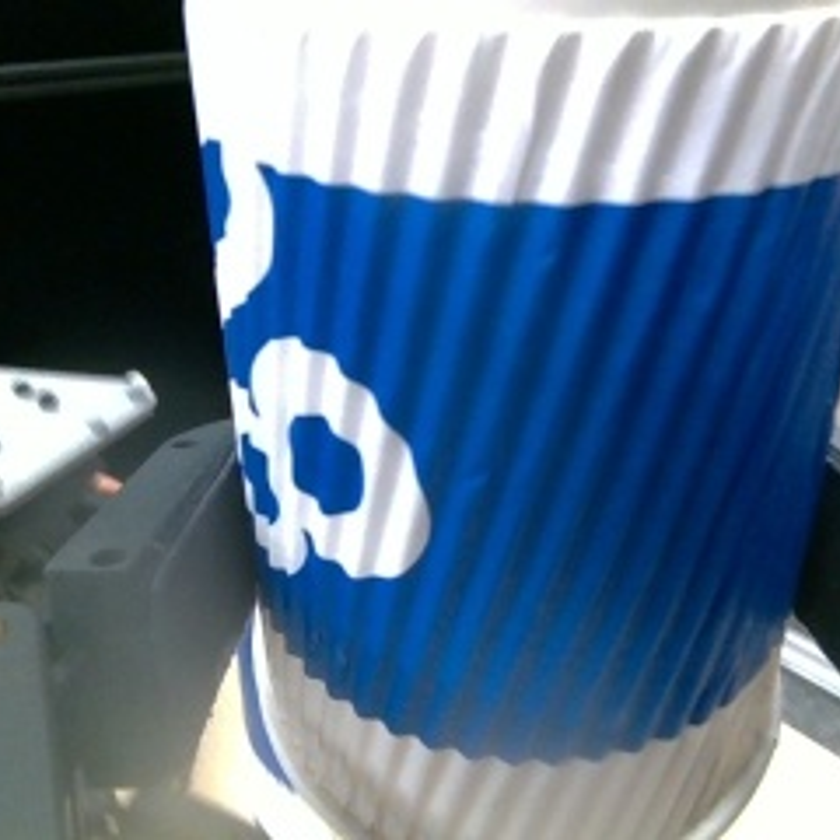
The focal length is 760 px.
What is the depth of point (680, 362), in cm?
5.5
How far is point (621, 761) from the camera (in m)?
0.07
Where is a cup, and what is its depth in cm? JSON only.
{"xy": [544, 194], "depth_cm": 5.0}
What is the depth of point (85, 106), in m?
0.94
